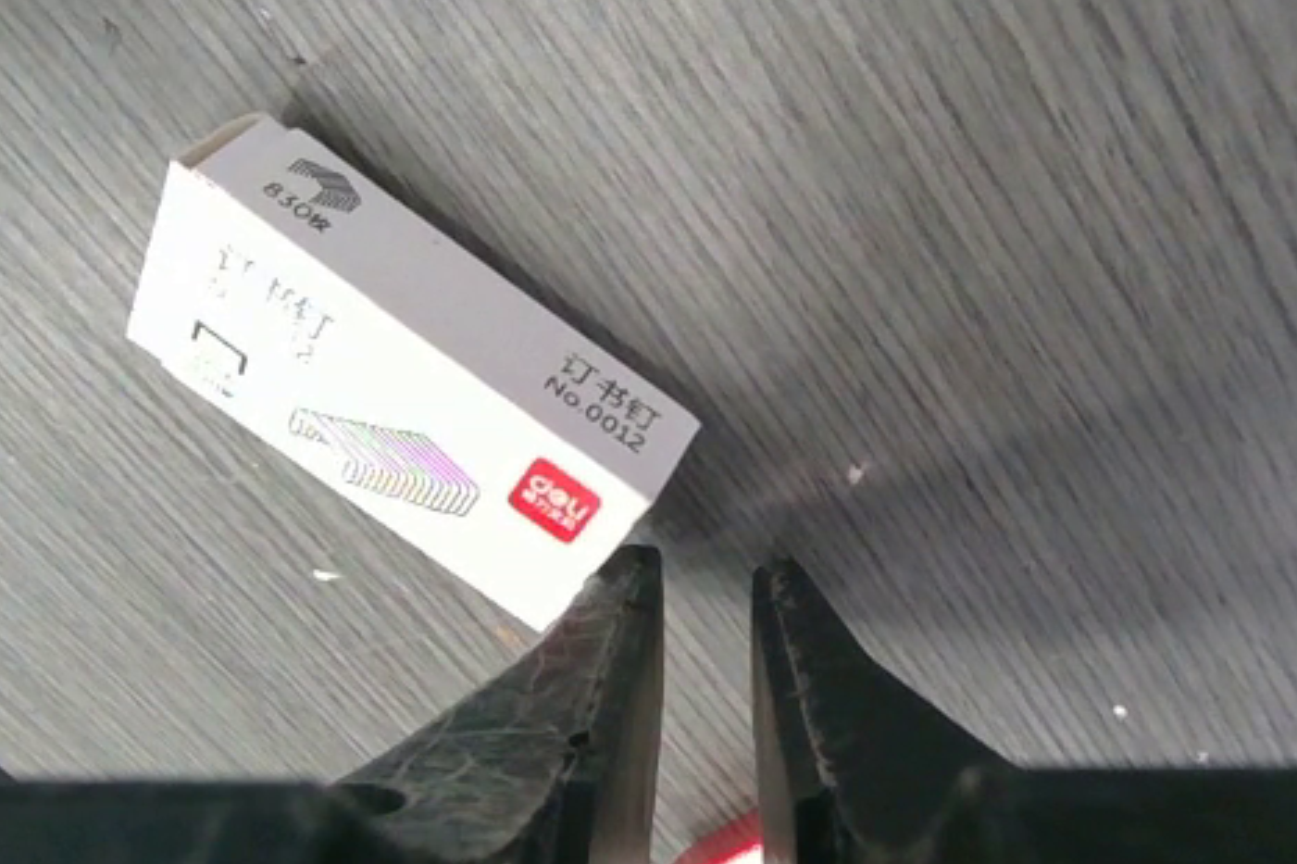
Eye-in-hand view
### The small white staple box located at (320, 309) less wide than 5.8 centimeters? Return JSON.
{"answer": true}

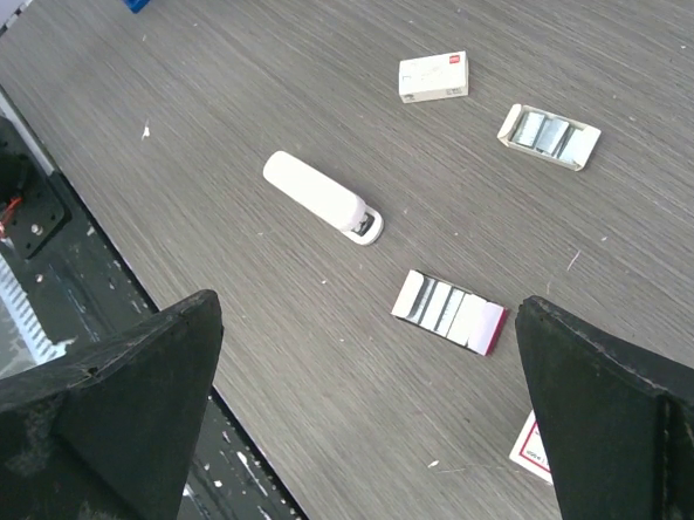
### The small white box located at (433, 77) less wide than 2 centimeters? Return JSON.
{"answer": false}

